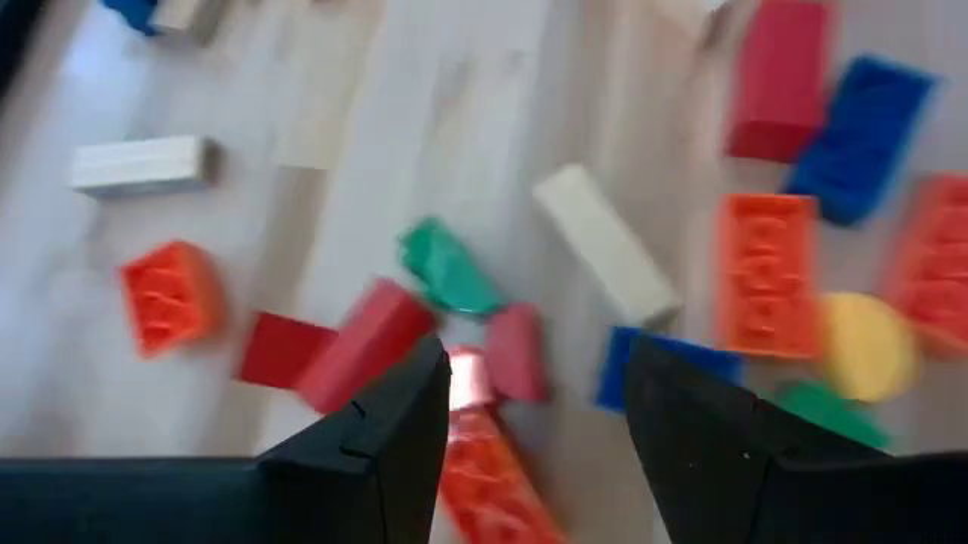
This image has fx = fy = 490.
Which way would a fan aimed from the small red plastic block at x=387, y=322 at the orange block at x=767, y=316 push the air, right or left as seen by the camera? right
Asked which side of the orange block at x=767, y=316 the small red plastic block at x=387, y=322 is on, which answer would be the truth, left or right? left
